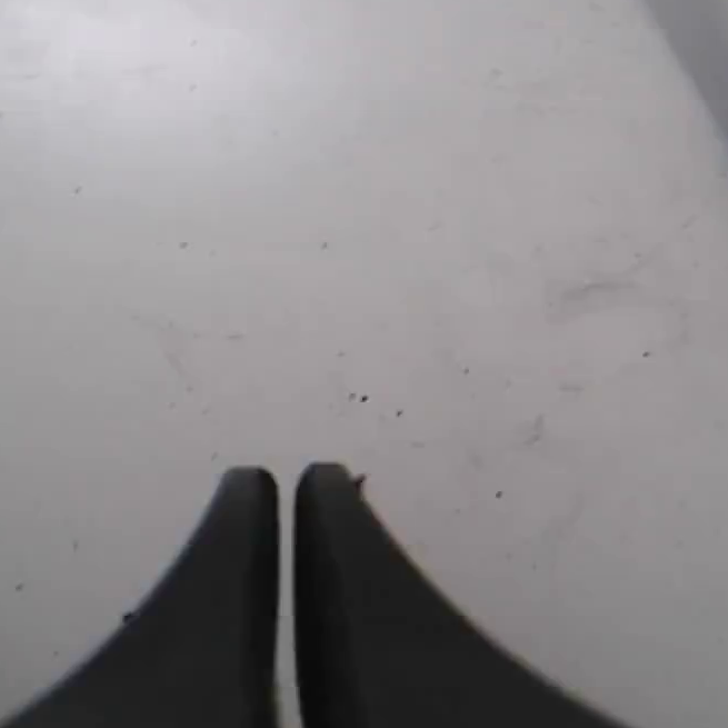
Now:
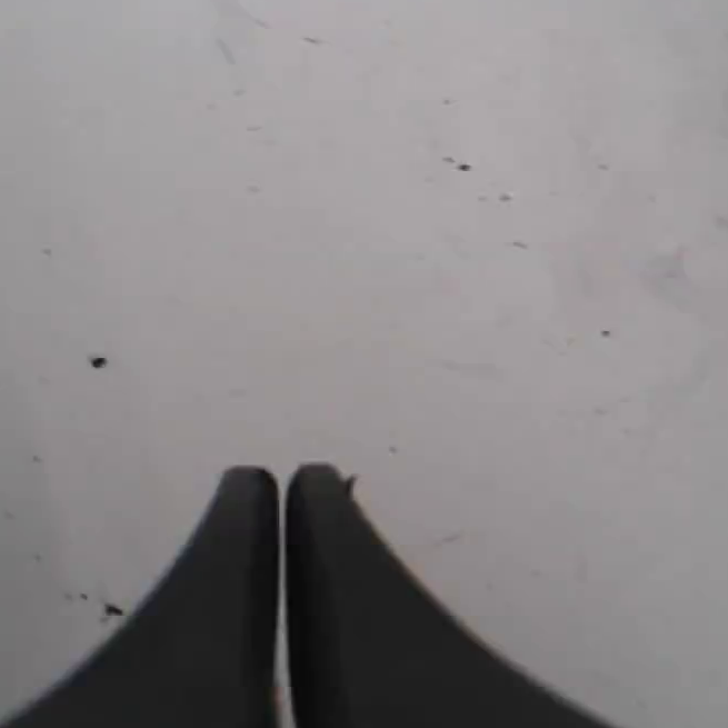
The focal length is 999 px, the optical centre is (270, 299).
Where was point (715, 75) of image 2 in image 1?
[528, 281]
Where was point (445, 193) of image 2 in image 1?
[353, 420]
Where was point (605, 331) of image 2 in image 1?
[500, 491]
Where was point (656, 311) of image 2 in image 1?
[534, 466]
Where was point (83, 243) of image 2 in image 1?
[102, 527]
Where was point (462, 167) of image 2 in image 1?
[362, 396]
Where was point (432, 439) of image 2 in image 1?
hidden
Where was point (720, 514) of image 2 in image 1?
[627, 608]
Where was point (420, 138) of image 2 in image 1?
[325, 385]
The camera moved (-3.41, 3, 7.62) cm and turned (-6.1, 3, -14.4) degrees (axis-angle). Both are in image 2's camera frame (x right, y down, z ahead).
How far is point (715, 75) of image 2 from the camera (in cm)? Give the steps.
Same point in image 1: (528, 281)
Lens distortion: small
Without the rotation = (528, 281) rotated by (6.1, -3, 14.4) degrees = (484, 234)
Disparity in x = 484 − 715 = -231 px
Pixels from centre = 484 − 270 = 214 px
Depth = (focal length × move right − pixels from centre × move ahead) / disparity = (999 × (-3.41) − 214 × 7.62) / (-231) = (-3406.59 − 1630.68) / (-231) = -5037.27 / (-231) = 21.8 cm
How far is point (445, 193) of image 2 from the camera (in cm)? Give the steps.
Same point in image 1: (353, 420)
Lens distortion: small
Without the rotation = (353, 420) rotated by (6.1, -3, 14.4) degrees = (281, 324)
Disparity in x = 281 − 445 = -164 px
Pixels from centre = 281 − 270 = 11 px
Depth = (focal length × move right − pixels from centre × move ahead) / disparity = (999 × (-3.41) − 11 × 7.62) / (-164) = (-3406.59 − 83.82) / (-164) = -3490.41 / (-164) = 21.3 cm
